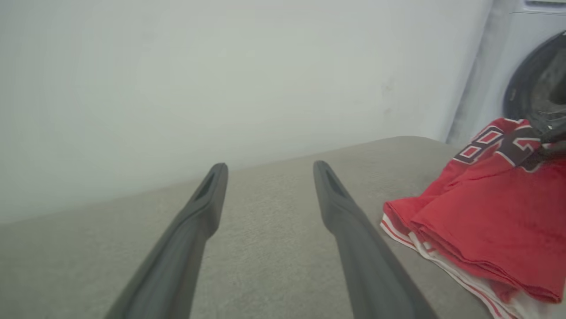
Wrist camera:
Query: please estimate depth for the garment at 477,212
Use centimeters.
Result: 24.2
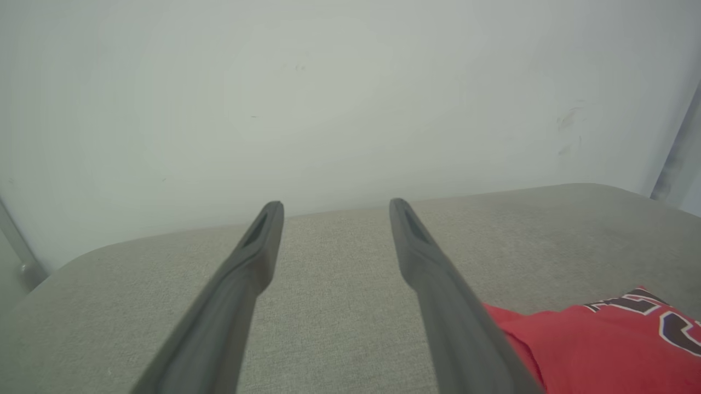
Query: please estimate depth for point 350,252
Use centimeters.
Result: 37.0
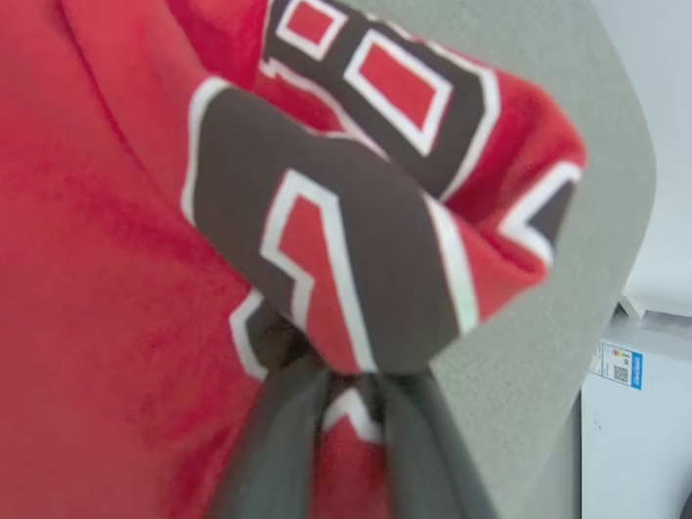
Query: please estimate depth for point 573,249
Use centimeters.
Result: 31.5
